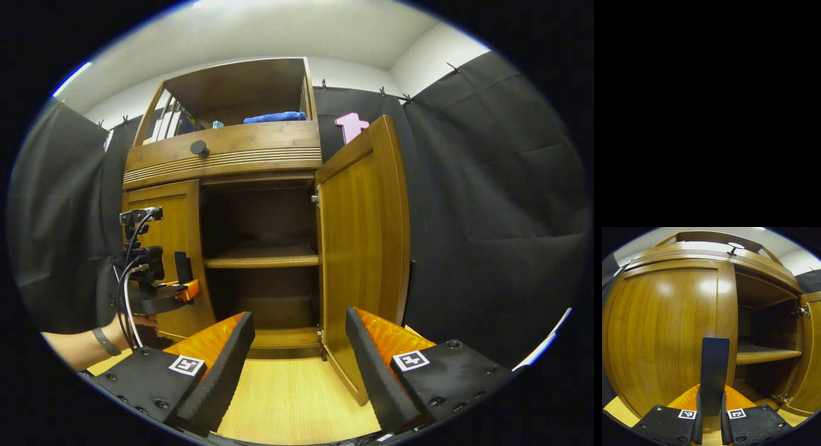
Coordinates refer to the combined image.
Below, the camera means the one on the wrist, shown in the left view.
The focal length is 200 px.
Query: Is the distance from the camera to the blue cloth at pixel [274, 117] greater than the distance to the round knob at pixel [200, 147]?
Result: Yes
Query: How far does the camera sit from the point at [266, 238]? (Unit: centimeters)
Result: 81.2 cm
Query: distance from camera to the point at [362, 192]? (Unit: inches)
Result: 9.7 in
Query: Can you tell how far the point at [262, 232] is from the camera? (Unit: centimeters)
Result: 80.9 cm
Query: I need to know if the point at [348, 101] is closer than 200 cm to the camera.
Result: Yes
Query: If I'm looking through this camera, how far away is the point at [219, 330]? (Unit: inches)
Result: 4.4 in
